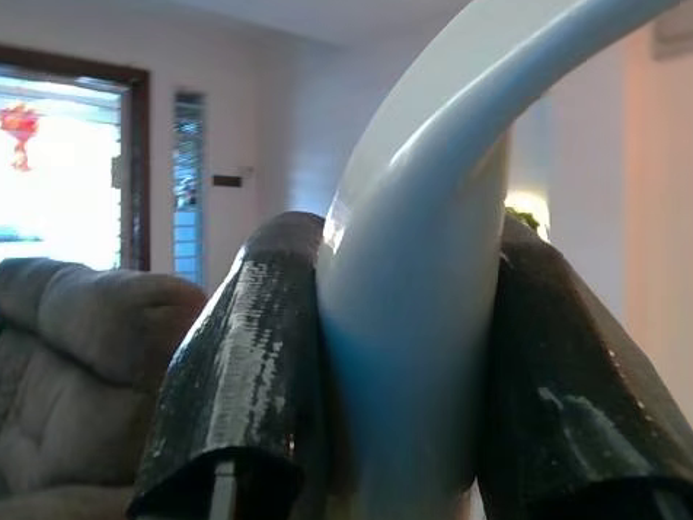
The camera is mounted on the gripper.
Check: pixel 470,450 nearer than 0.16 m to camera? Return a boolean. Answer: true
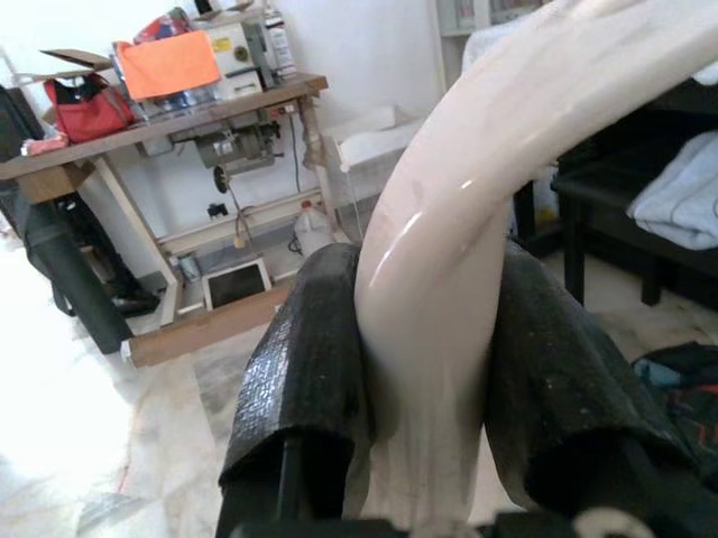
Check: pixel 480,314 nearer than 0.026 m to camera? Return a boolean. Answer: false
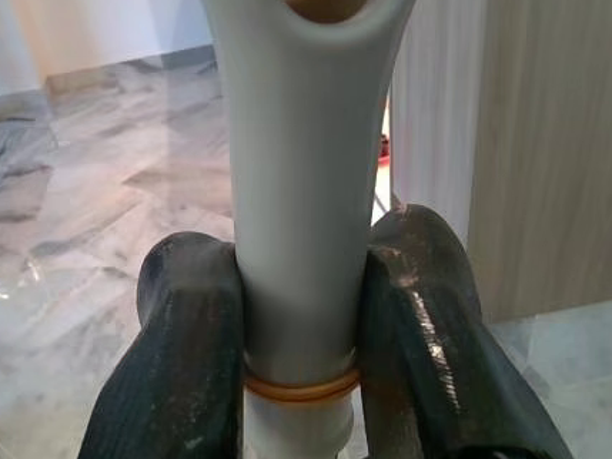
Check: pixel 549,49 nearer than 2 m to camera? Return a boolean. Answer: true
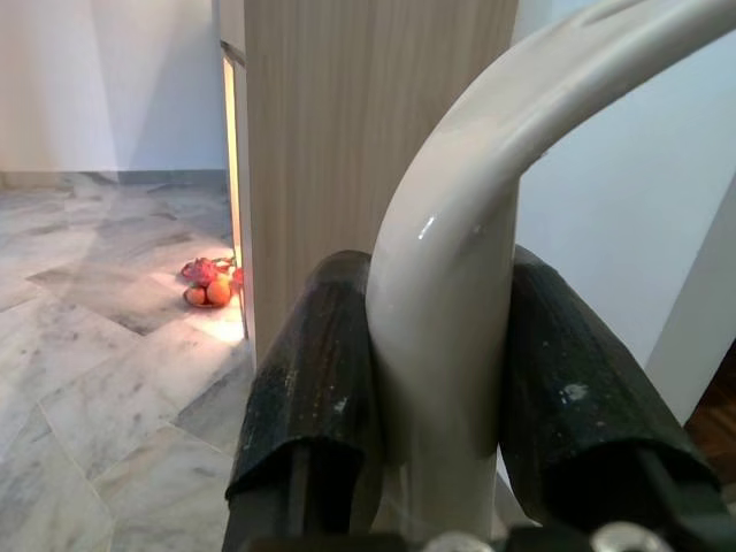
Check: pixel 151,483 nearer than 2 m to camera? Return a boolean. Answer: true
